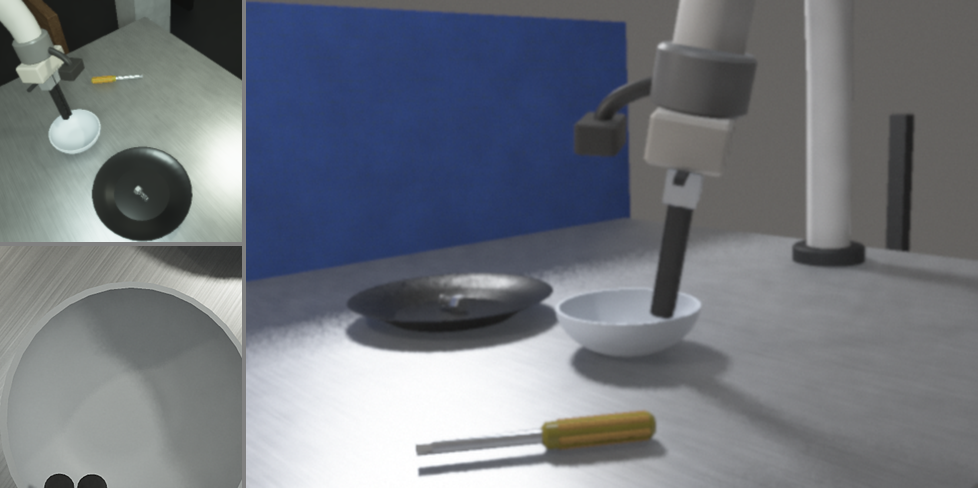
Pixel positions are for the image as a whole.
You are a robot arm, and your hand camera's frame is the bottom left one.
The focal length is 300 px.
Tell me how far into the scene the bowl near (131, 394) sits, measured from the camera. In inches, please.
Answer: 6.8 in.
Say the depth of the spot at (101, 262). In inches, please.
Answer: 7.0 in.
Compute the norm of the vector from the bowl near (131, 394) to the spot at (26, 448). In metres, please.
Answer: 0.065 m.
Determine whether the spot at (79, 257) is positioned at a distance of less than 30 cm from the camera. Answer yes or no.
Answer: Yes.
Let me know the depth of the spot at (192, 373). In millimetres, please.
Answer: 176 mm.
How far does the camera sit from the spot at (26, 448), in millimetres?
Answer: 139 mm.
